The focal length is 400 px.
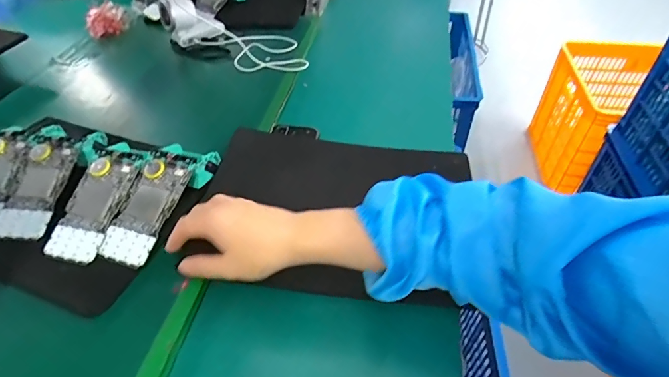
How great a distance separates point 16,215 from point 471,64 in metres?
1.426

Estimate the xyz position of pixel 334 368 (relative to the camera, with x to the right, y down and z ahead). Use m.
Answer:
(0.000, 0.192, 0.424)

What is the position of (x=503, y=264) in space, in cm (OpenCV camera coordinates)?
(13.7, 6.2, 32.4)

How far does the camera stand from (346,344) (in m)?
0.433

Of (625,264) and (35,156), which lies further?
(35,156)

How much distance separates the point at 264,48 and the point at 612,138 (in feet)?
3.324

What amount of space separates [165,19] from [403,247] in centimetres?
71.2

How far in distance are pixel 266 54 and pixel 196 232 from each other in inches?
19.48

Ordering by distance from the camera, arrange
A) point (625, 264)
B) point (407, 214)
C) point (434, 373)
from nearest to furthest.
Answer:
point (625, 264) → point (407, 214) → point (434, 373)

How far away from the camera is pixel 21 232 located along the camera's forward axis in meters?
0.476

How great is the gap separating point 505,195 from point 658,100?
953mm

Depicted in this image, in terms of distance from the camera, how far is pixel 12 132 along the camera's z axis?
0.544 meters

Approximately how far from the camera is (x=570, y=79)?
1477mm

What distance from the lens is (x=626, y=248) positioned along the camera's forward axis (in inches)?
10.15

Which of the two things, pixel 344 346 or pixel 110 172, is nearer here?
pixel 344 346

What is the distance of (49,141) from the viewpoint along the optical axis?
1.732ft

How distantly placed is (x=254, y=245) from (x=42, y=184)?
1.071ft

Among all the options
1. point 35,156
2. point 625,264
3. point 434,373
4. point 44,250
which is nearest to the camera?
point 625,264

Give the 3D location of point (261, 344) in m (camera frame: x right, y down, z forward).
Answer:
(-0.079, 0.169, 0.432)

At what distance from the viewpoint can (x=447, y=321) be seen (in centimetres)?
42.2

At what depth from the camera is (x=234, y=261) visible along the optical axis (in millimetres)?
379

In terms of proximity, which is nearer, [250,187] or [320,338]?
[320,338]

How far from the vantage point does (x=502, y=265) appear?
1.065 feet
